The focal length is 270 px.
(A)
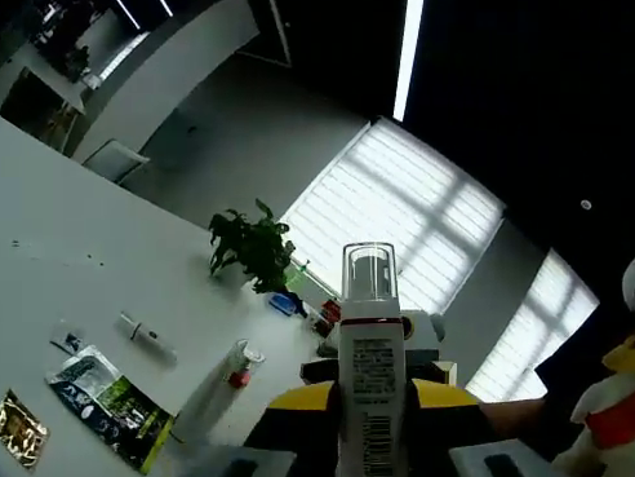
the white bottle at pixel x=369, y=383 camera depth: 4 inches
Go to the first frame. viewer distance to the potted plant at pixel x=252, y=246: 38 inches
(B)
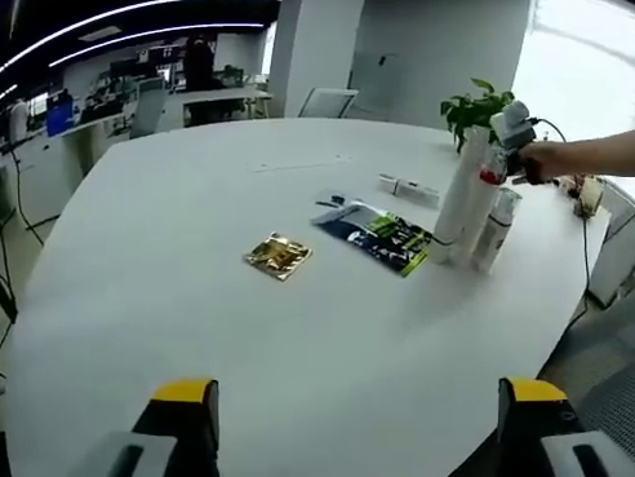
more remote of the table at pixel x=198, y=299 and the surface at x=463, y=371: The table at pixel x=198, y=299
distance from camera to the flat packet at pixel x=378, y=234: 15 inches
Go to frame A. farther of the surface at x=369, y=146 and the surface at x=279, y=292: The surface at x=369, y=146
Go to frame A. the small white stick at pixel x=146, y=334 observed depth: 14 inches
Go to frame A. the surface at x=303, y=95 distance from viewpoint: 118 inches
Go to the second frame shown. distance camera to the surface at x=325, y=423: 7 inches
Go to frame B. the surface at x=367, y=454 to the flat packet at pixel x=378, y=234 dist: 11 inches
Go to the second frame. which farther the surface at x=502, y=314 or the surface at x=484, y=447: The surface at x=502, y=314
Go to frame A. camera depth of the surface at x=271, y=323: 40 inches
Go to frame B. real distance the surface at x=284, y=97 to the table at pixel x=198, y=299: 112 inches
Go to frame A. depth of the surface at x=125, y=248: 24 inches
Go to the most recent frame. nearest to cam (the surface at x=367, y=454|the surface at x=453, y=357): The surface at x=367, y=454
